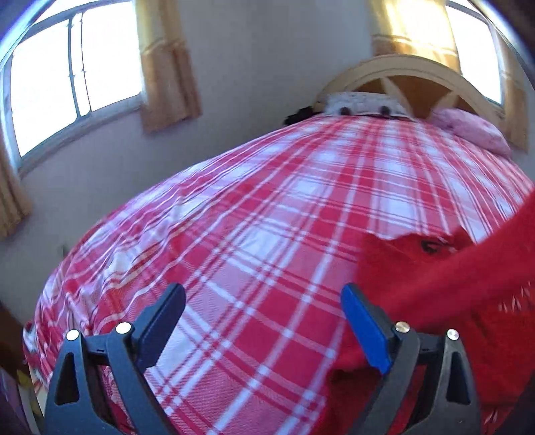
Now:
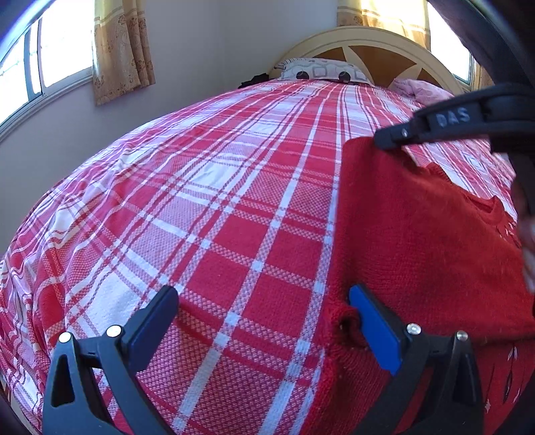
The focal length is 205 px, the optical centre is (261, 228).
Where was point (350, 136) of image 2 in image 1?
[385, 198]
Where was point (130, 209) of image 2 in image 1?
[187, 267]
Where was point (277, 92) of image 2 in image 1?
[320, 136]
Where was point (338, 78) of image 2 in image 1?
[378, 112]
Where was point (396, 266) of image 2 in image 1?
hidden
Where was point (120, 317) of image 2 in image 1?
[178, 357]
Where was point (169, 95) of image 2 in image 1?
[217, 127]
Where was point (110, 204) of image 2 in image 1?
[167, 258]
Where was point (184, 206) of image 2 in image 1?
[234, 273]
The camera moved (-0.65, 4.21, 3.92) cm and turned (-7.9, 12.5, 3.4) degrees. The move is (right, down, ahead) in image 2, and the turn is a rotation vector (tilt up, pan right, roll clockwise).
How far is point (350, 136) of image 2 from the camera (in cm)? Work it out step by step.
Match in image 1: (385, 198)
Lens distortion: too large to triangulate
Depth by eye ~ 28.4 cm
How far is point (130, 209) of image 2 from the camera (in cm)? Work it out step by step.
Match in image 1: (187, 267)
Lens distortion: too large to triangulate
Depth by eye ~ 17.7 cm
